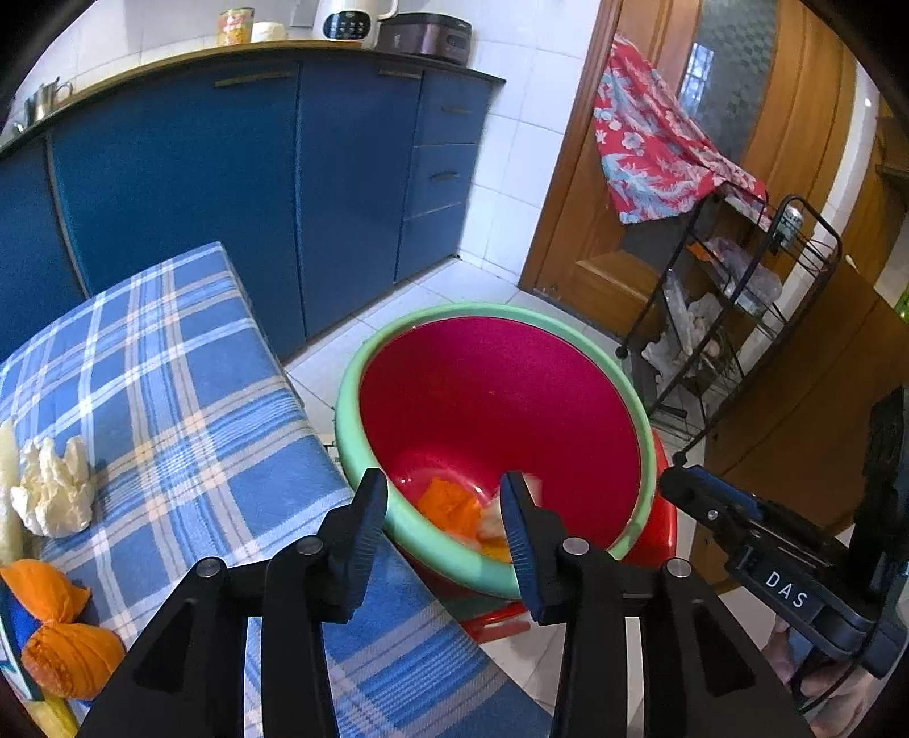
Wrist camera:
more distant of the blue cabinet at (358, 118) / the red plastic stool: the blue cabinet
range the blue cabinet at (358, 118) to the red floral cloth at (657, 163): 0.792 meters
